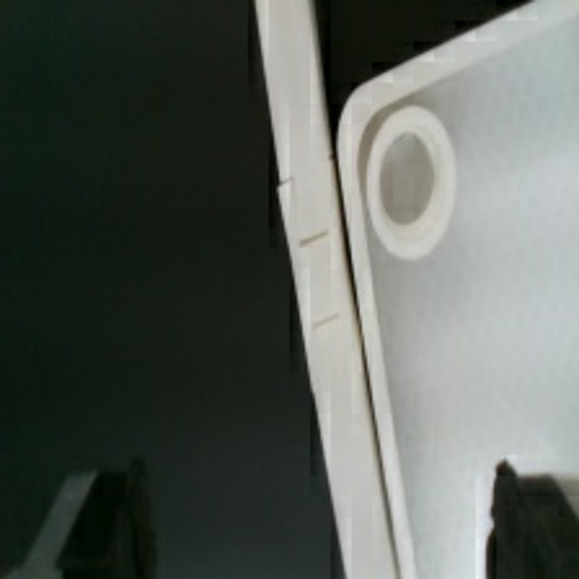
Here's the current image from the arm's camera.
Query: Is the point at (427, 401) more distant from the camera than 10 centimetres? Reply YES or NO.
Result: YES
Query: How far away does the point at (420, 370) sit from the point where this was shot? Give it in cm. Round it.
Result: Approx. 19 centimetres
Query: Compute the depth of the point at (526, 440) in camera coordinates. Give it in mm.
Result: Approx. 189 millimetres
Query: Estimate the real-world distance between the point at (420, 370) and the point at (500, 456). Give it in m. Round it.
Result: Approx. 0.04 metres
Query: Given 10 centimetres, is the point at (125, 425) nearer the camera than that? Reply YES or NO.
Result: NO
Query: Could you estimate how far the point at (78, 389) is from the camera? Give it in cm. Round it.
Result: Approx. 23 centimetres
